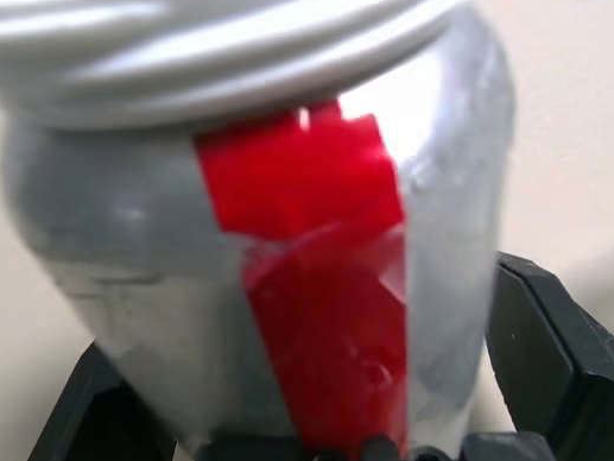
[request] depth of the surface at 90,421
[reply] 73 mm.
[request] Nearer to camera: the surface at 14,446, or the surface at 52,453?
[reply] The surface at 52,453.
[request] What's the distance from my viewpoint to the surface at 39,455?
[reply] 67 mm.
[request] depth from camera for the surface at 54,431
[reply] 70 mm.
[request] What's the distance to the surface at 372,452 from the camera position?
[reply] 60 mm.
[request] distance from camera to the surface at 353,422?
[reply] 63 mm.
